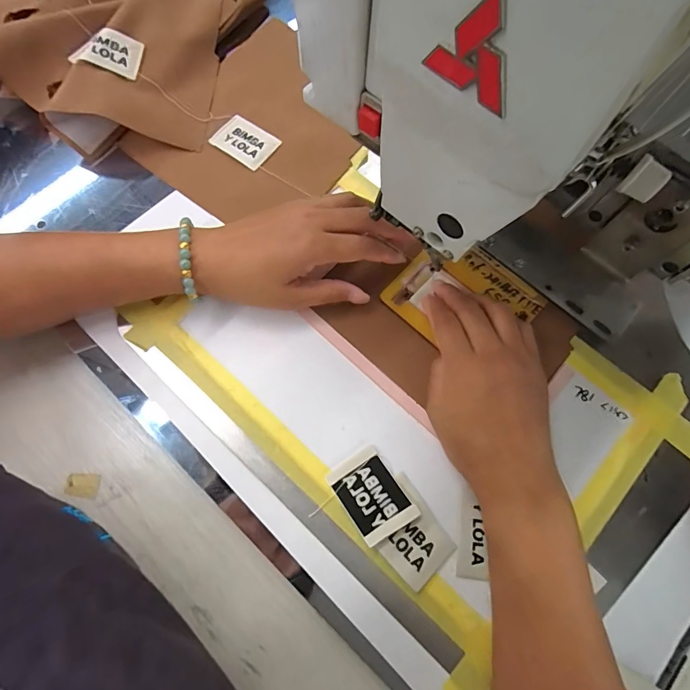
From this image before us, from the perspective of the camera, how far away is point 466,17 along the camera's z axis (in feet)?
0.443

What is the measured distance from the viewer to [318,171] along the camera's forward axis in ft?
1.207

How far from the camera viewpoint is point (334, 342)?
317 mm

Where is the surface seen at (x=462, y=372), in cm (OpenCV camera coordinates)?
(7.8, 1.8, 26.4)

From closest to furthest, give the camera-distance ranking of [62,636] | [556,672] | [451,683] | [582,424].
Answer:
[62,636] → [556,672] → [451,683] → [582,424]

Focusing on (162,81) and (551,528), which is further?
(162,81)

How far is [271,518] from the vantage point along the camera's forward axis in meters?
0.283

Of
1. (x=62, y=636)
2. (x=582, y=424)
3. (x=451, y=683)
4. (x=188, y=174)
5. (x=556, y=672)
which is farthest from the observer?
(x=188, y=174)

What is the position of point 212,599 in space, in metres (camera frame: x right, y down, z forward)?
(-0.094, 0.181, 0.284)

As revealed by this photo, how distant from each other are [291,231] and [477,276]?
0.525 feet

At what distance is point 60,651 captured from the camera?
0.175 meters

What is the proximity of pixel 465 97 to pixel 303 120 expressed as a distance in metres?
0.264

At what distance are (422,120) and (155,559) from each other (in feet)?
1.094

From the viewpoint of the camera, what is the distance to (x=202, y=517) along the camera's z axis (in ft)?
0.981

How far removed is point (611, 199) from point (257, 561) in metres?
0.368

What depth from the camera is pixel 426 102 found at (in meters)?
0.173

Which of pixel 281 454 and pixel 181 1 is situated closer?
pixel 281 454

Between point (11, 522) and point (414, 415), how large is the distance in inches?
9.82

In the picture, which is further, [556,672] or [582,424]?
[582,424]

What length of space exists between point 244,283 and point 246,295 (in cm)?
1.0

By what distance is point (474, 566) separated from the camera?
27.3 cm

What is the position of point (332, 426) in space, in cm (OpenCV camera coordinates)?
(-0.9, 6.1, 29.9)

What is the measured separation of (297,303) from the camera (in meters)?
0.303
